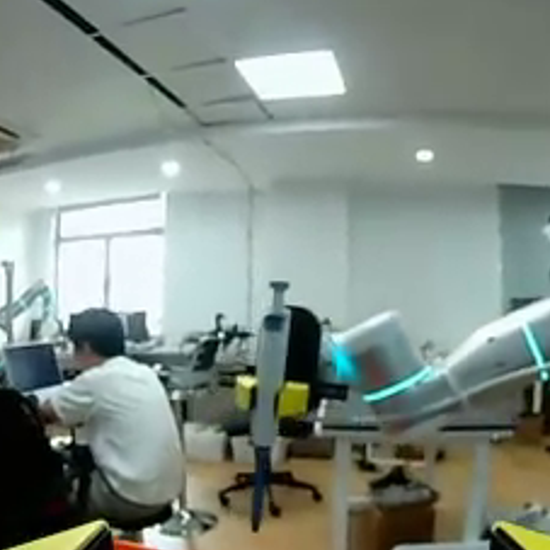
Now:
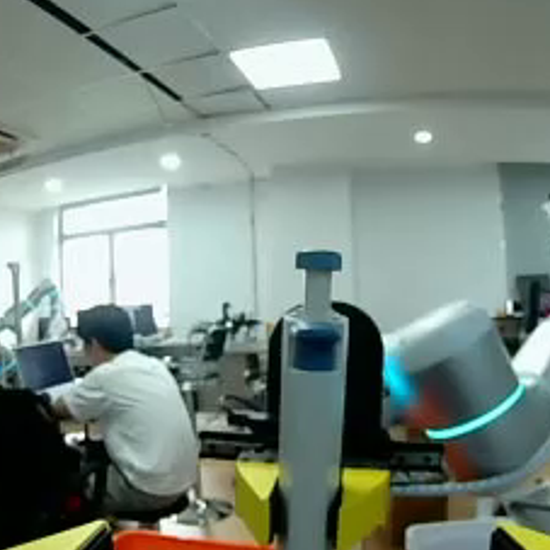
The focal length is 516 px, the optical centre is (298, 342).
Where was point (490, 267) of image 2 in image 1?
[486, 289]
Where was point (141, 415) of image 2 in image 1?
[128, 422]
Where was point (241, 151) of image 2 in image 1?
[241, 161]
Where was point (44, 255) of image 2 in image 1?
[40, 256]
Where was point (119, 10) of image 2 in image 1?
[128, 12]
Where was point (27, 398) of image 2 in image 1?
[14, 399]
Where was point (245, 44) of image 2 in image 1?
[252, 53]
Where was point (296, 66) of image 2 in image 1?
[301, 78]
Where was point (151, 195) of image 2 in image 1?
[150, 201]
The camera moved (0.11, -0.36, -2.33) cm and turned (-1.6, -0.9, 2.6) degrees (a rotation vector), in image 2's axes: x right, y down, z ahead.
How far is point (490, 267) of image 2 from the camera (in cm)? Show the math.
Match in image 1: (486, 289)
Lens distortion: too large to triangulate
Depth by eye ≈ 509.7 cm
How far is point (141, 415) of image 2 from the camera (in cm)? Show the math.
Match in image 1: (128, 422)
Lens distortion: too large to triangulate
Depth by eye ≈ 185.4 cm
